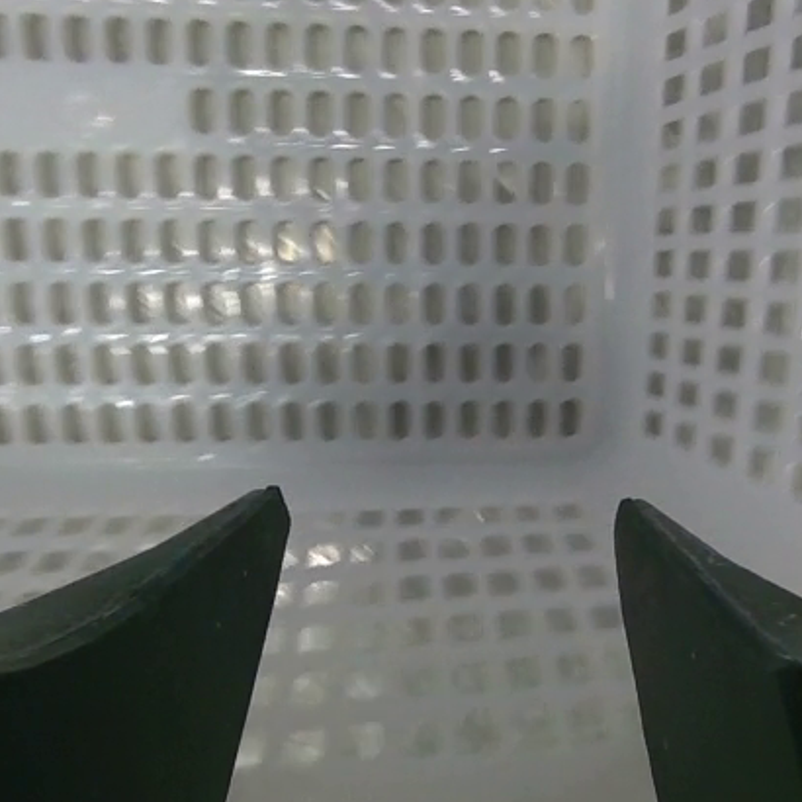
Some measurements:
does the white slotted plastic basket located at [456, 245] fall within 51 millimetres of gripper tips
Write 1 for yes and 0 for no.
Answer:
0
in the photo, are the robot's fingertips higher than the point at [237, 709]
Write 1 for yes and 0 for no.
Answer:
1
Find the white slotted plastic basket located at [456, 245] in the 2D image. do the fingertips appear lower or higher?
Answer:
lower
